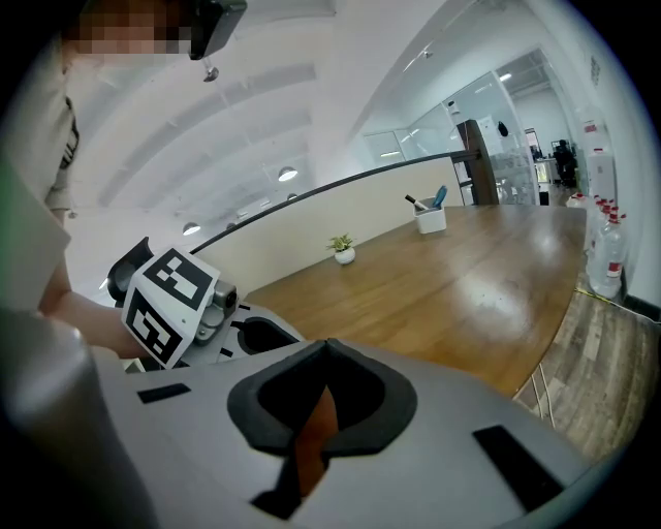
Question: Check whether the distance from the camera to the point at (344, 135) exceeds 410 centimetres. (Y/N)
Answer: N.

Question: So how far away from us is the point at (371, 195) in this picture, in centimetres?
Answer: Approx. 62.7 centimetres.

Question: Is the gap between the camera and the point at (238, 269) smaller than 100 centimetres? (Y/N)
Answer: Y.

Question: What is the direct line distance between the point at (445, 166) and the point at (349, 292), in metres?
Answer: Approx. 0.923 metres.

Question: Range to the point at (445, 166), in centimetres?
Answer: Approx. 67.1 centimetres.

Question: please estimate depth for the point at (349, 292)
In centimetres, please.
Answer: Approx. 30.3 centimetres.

